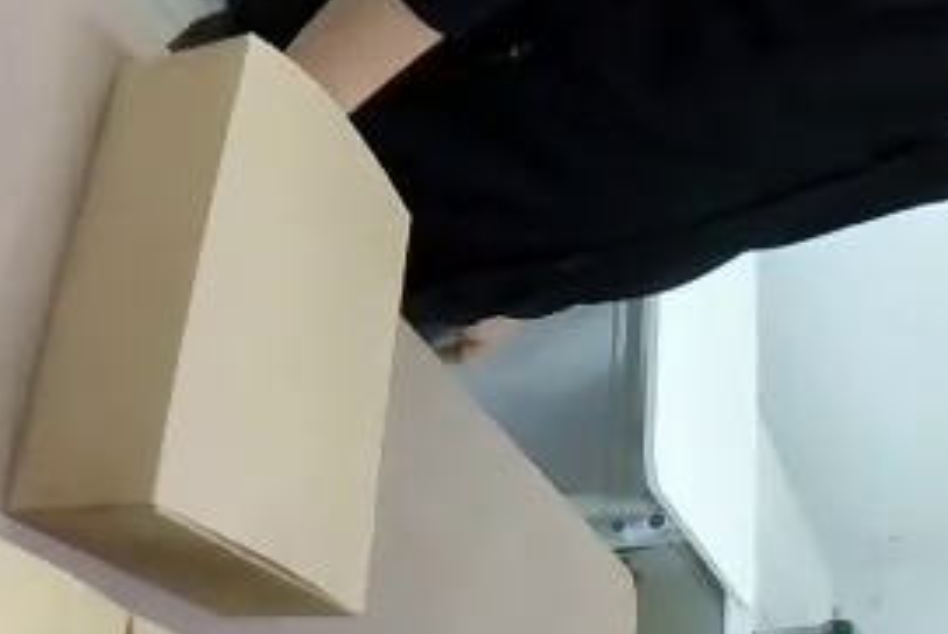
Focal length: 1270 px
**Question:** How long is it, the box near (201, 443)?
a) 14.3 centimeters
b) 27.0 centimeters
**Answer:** b

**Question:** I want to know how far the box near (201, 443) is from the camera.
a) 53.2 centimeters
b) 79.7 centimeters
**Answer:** a

